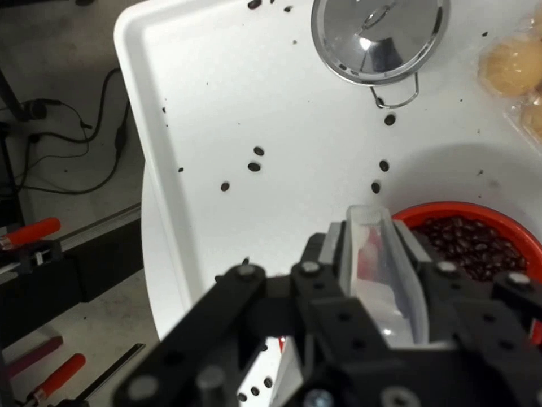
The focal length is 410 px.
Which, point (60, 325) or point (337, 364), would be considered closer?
point (337, 364)

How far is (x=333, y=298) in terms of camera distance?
0.104 meters

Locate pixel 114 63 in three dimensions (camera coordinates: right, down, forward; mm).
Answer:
(-492, -444, 1329)

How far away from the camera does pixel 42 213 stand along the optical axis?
1538 millimetres

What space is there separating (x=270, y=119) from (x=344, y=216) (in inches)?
4.81

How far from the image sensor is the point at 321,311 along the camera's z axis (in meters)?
0.098

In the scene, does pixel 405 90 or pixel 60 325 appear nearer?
pixel 405 90

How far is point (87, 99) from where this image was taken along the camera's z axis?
54.46 inches

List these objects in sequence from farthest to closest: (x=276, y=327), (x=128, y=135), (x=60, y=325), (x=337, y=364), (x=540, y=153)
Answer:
(x=60, y=325) → (x=128, y=135) → (x=540, y=153) → (x=276, y=327) → (x=337, y=364)

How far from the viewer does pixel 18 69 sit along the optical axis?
1423 mm

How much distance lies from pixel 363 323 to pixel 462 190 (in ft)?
1.072

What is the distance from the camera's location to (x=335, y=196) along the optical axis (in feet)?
1.357

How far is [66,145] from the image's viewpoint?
4.756ft

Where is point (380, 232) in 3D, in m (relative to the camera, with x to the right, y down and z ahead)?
(0.043, 0.011, 0.161)

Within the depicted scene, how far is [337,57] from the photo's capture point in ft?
1.041

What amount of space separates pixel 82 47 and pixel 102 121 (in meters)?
0.236

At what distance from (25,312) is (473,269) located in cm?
56.7
